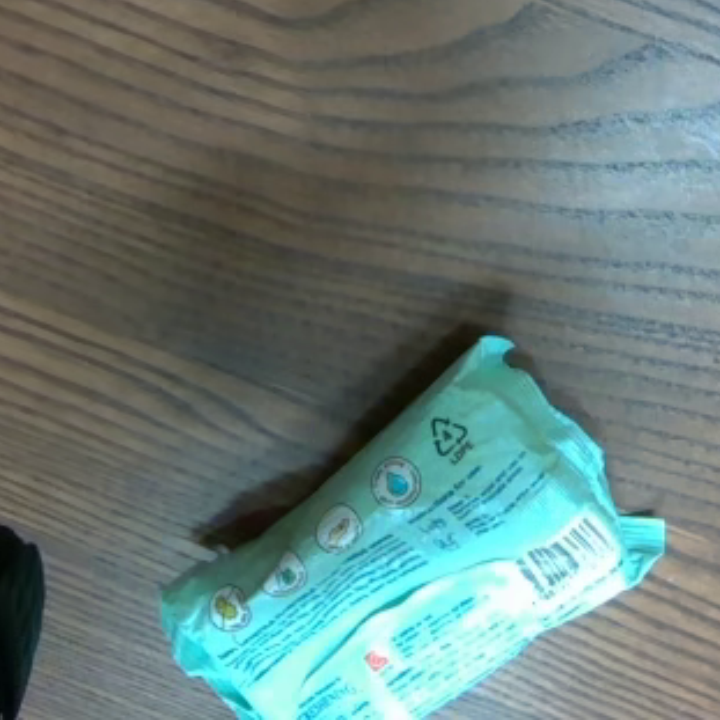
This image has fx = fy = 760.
Input: From the camera's viewpoint, should the green packet at (x=459, y=542) be moved right or left to close the sideways gap to the barcode label at (x=577, y=559)?
1: right
2: left
Output: 1
Input: If a vertical line swept across the image from right to left, which would it hit last: the green packet at (x=459, y=542) or the barcode label at (x=577, y=559)?
1: the barcode label
2: the green packet
Output: 2
